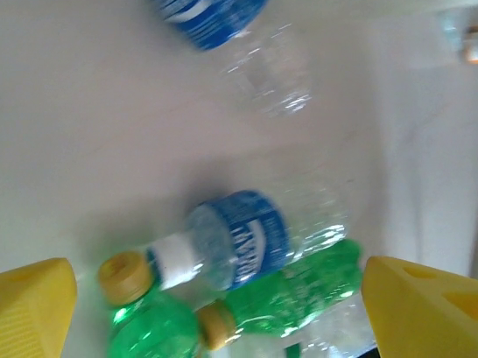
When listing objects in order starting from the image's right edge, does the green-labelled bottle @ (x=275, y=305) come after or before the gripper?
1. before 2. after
1. before
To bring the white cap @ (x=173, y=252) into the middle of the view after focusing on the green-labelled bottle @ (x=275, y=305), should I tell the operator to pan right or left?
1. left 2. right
1. left
